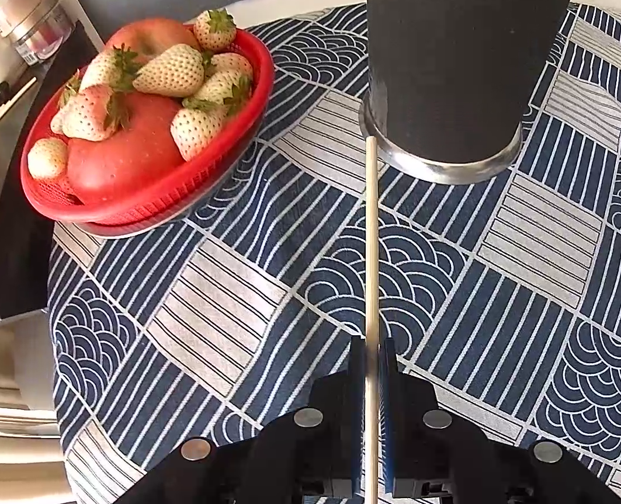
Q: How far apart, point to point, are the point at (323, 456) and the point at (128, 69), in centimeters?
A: 20.1 centimeters
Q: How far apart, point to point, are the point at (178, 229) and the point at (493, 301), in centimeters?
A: 20.2 centimeters
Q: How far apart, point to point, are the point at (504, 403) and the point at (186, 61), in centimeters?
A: 25.0 centimeters
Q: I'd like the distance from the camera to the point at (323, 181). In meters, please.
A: 0.227 meters
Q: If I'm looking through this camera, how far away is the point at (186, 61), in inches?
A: 6.6 inches
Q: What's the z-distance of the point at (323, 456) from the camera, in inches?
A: 2.8 inches
